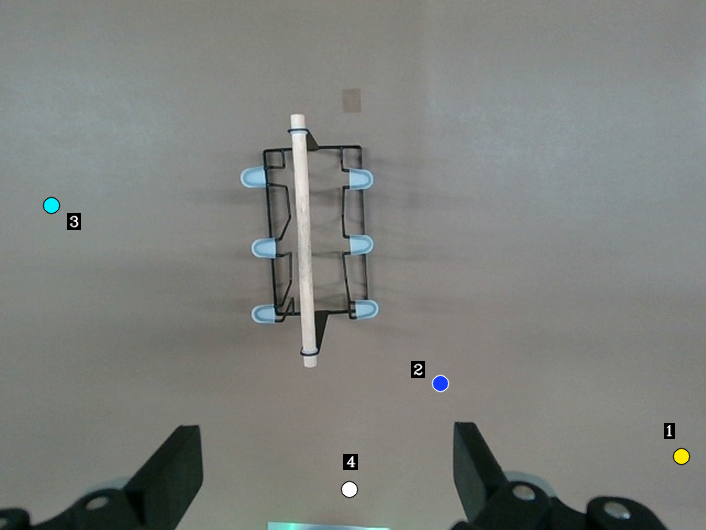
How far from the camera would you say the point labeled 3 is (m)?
I'd say 0.578 meters.

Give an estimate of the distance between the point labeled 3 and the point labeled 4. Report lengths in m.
The distance is about 0.596 meters.

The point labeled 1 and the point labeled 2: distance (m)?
Estimated: 0.398 meters.

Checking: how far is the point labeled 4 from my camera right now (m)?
Roughly 0.661 meters.

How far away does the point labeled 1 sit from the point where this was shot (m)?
I'd say 0.657 meters.

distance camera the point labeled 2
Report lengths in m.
Looks like 0.631 meters.

